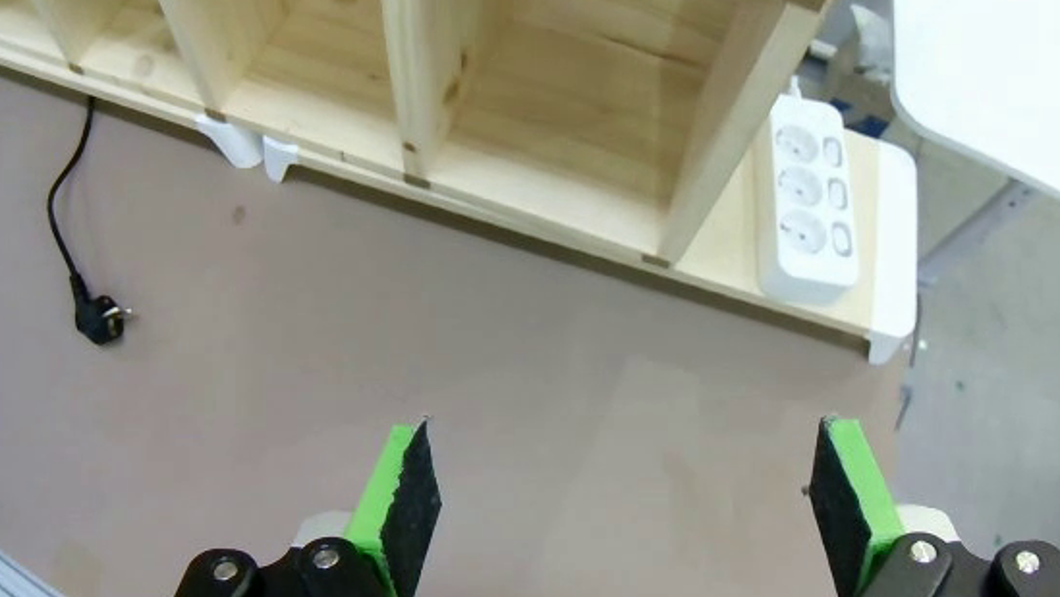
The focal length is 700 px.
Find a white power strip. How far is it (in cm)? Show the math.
Location: (806, 215)
Opposite edges: (757, 200), (852, 197)
Span in the image = √((852 − 757)² + (200 − 197)²) = 95 px
Real span ≈ 7.8 cm
Depth = focal length × real span ÷ span in the image = 700 × 7.8 ÷ 95 = 57.5 cm
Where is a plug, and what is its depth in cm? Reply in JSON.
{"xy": [97, 315], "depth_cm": 44.4}
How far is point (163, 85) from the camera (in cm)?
50.0
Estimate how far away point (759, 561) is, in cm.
48.5
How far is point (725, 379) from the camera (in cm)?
54.8
